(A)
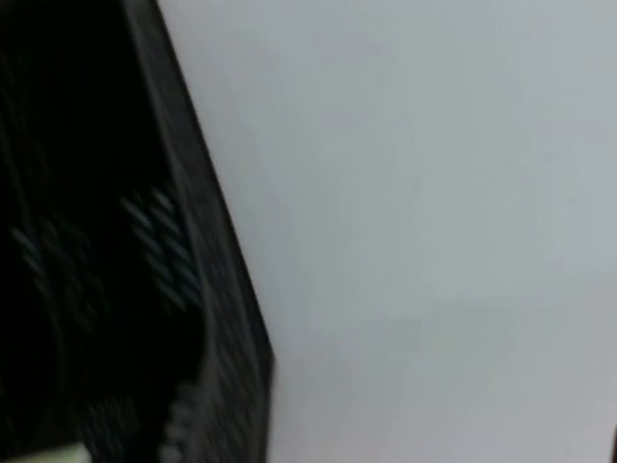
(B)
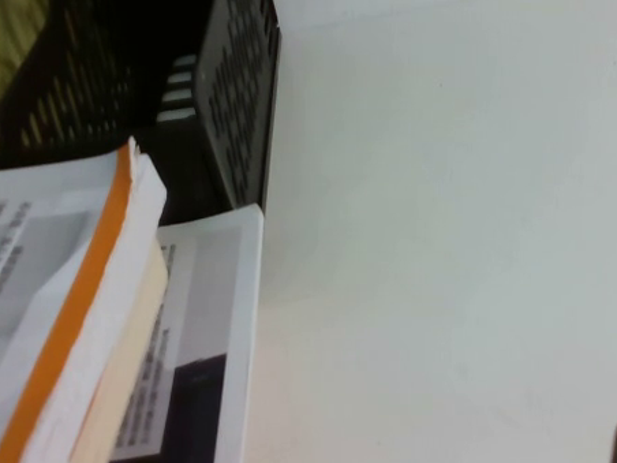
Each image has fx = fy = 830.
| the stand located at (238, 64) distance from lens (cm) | 42 |
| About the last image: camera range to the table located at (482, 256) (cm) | 37 |
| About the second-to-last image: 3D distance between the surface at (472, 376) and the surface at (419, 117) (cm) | 18 |
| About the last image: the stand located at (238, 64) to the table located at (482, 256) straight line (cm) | 16 |
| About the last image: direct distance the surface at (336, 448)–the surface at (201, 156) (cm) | 13 |
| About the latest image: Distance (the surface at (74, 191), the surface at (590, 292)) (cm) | 21 |
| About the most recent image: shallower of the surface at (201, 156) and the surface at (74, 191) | surface at (74, 191) |
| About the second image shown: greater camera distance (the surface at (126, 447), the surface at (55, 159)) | surface at (55, 159) |
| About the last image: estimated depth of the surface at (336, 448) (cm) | 31 |
